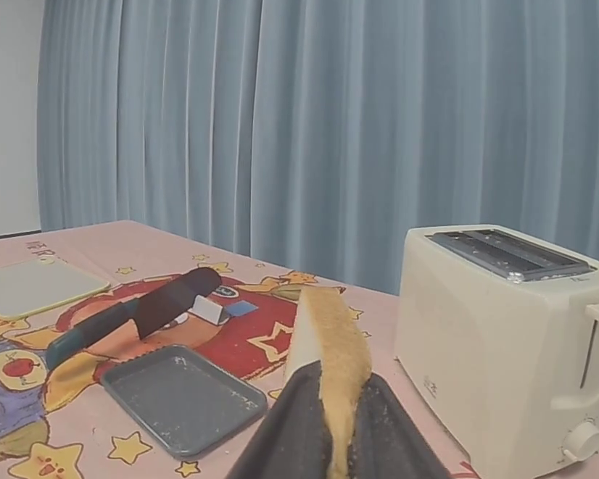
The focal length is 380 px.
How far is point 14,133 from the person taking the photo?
305.2 cm

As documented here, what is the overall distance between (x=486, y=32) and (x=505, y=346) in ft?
2.923

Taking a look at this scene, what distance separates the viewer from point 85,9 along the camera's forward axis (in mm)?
2257

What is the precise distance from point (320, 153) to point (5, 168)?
341.7cm

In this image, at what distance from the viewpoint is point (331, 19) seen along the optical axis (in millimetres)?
1116

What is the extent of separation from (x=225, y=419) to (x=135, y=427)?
0.270 ft

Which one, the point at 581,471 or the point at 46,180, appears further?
the point at 46,180

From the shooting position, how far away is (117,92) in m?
2.039

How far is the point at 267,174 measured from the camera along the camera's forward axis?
1.356 meters

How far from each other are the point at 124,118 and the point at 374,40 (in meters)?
1.591

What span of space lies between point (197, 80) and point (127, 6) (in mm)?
924

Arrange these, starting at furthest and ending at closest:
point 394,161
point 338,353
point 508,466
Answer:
1. point 394,161
2. point 508,466
3. point 338,353

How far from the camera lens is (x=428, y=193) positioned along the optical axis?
3.353 ft

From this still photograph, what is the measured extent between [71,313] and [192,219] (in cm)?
123.6

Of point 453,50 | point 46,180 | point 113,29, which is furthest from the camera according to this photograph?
point 46,180

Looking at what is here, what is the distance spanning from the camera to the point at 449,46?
89.5 centimetres

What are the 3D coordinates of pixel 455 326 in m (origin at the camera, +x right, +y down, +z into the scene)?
(0.124, 0.073, 0.288)

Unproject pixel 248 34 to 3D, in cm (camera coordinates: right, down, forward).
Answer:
(-20.8, -76.3, 128.6)

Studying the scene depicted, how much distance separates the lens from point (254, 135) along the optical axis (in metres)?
1.329

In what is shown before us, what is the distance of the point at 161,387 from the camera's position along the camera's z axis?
0.373 m

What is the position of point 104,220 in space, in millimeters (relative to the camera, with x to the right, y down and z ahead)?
(-1286, -94, 2366)

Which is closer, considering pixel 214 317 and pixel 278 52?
pixel 214 317
